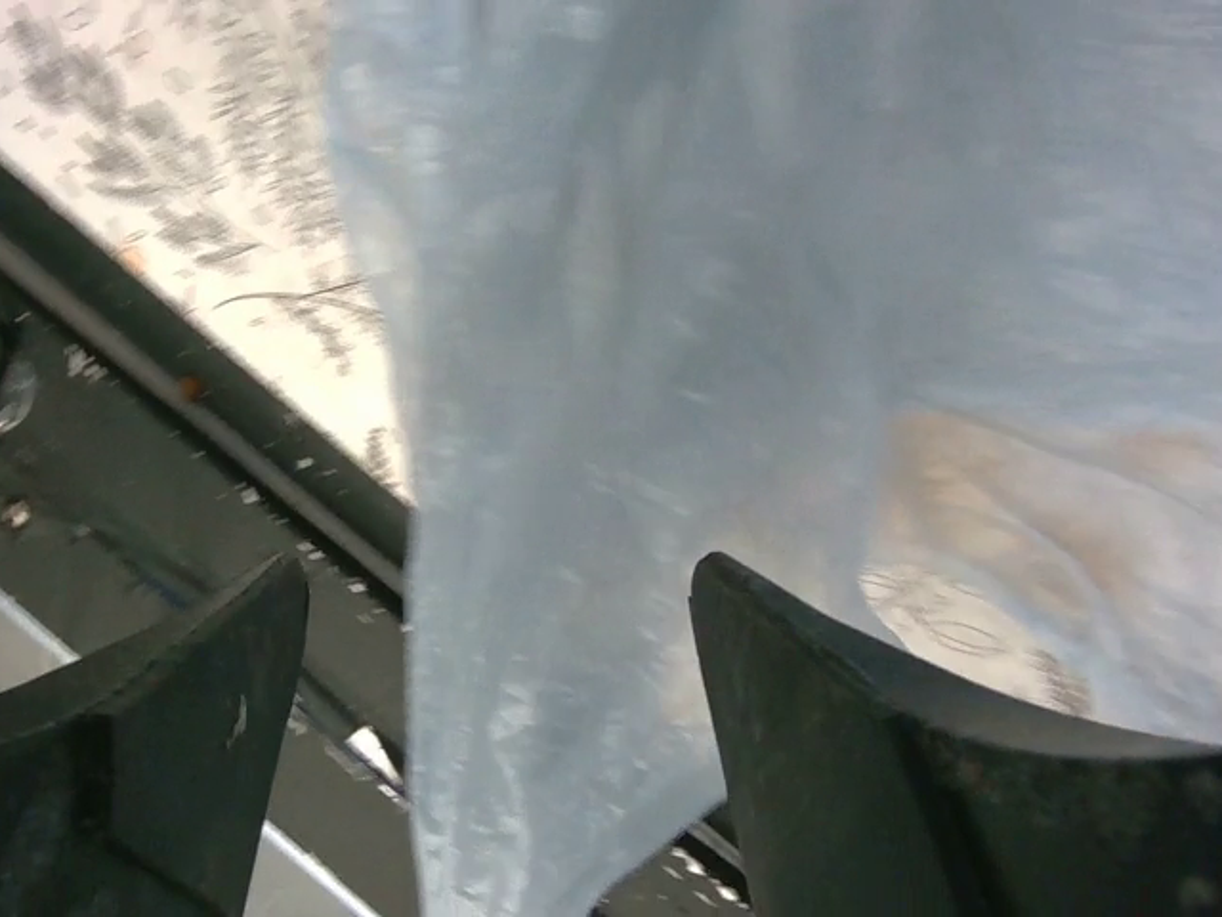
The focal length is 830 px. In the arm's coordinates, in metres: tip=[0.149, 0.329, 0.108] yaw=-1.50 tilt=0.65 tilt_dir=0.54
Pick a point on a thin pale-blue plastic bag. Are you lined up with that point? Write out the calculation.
Thin pale-blue plastic bag: pixel (835, 266)
Where the gripper would land, going straight down: (615, 430)
Gap right in the picture ≈ 0.055 m
Gap up in the picture ≈ 0.047 m
Picture right, in the arm's axes = (cos(yaw), sin(yaw)) = (cos(-1.50), sin(-1.50)) = (0.071, -0.997)
Picture up, in the arm's axes = (-sin(yaw), cos(yaw)) = (0.997, 0.071)
Move = gap right · picture right + gap up · picture up = 0.055 · (0.071, -0.997) + 0.047 · (0.997, 0.071) = (0.051, -0.051) m
Target = tip + move = (0.149, 0.329) + (0.051, -0.051) = (0.200, 0.278) m
Distance to move = √(0.051² + (-0.051)²) = 0.072 m
Lined up (within 0.02 m)? 0.072 ≥ 0.02, so no
